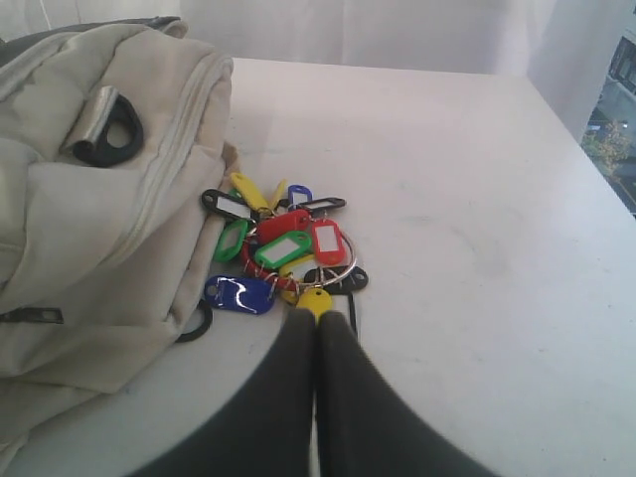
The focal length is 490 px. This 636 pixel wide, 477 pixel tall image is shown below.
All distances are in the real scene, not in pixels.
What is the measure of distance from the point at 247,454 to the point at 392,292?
11.53 inches

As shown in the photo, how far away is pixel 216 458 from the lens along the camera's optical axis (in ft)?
0.200

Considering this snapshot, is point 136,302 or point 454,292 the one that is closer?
point 136,302

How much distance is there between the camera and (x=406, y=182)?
46.1 centimetres

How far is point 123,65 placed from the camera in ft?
0.935

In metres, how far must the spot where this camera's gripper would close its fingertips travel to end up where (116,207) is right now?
0.131

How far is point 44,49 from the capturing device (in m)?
0.262

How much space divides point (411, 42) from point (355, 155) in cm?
32.5

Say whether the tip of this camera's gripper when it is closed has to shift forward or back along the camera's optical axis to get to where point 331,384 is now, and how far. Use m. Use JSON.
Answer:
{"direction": "back", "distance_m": 0.035}

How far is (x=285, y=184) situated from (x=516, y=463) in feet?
0.909

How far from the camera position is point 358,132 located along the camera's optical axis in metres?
0.536

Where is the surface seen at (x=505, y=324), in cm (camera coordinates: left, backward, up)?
(-12.5, -32.8, -7.1)

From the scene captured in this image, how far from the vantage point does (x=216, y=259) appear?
1.121 feet

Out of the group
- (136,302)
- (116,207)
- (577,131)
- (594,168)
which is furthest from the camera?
(577,131)

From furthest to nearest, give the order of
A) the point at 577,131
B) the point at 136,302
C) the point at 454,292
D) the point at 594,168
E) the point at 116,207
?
1. the point at 577,131
2. the point at 594,168
3. the point at 454,292
4. the point at 136,302
5. the point at 116,207

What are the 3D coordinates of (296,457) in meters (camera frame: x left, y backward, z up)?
(0.003, -0.062, -0.030)

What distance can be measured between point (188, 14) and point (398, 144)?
0.417 metres

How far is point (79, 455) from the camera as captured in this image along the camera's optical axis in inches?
9.80

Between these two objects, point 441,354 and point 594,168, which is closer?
point 441,354

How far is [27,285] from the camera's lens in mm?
186

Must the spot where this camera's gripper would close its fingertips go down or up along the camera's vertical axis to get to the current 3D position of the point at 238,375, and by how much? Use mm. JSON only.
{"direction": "down", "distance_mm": 61}

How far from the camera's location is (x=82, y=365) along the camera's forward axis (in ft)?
0.858

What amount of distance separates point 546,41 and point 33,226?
752 mm

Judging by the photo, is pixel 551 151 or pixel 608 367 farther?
pixel 551 151

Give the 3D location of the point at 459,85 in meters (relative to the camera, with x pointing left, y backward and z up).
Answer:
(-0.187, -0.646, 0.172)

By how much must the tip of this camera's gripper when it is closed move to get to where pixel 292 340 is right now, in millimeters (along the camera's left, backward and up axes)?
(4, 22, 7)

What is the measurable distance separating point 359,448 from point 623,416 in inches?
11.13
